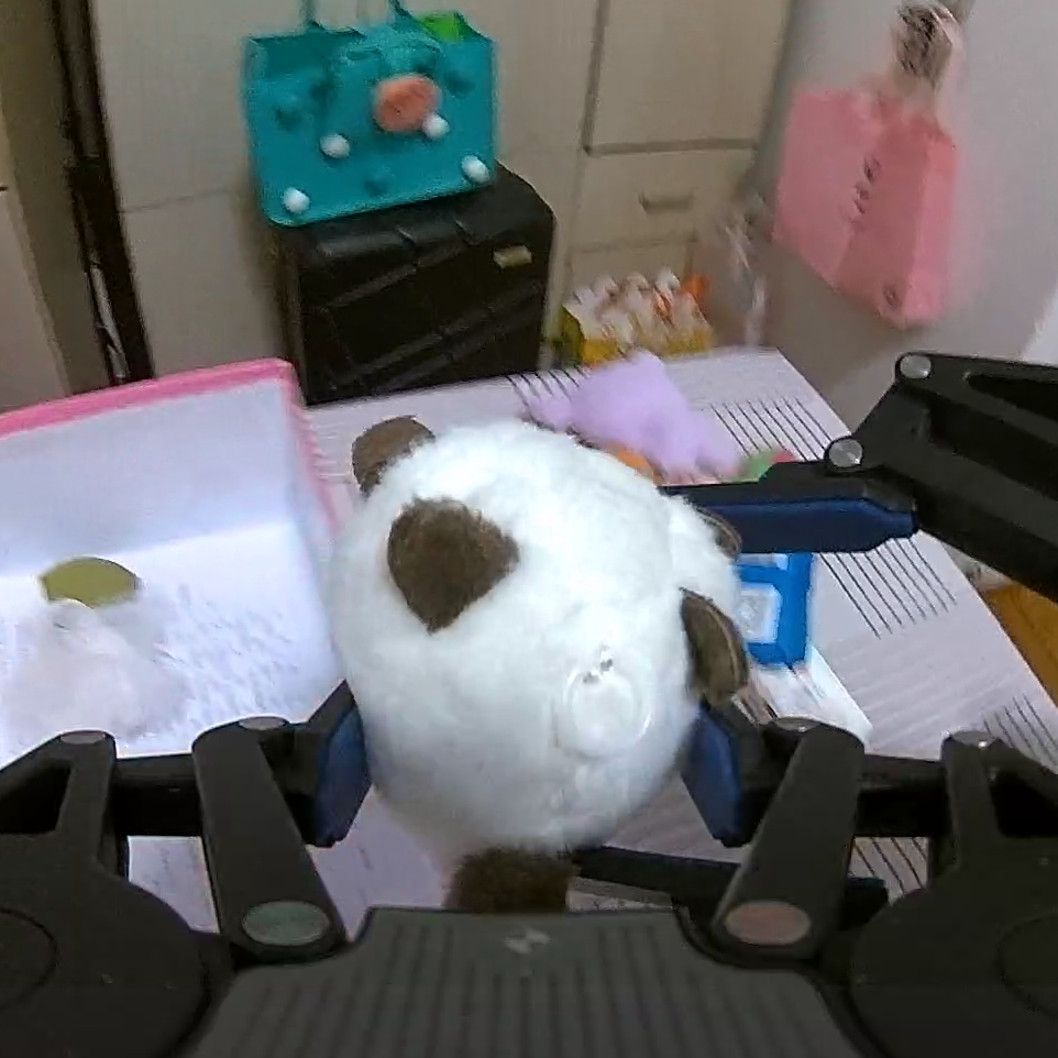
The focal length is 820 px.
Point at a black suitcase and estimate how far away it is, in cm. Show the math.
Pixel: (430, 294)
Edge pixels: (279, 307), (549, 264)
Apparent span = sqrt((549 - 279)^2 + (307 - 264)^2) = 273 px
Physical span: about 35.3 cm
Depth = focal length * physical span / apparent span = 820 * 35.3 / 273 = 106.0 cm
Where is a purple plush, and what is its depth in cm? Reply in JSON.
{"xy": [631, 408], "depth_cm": 49.4}
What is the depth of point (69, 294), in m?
1.195
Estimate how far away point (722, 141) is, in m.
1.282
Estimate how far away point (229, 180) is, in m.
1.006
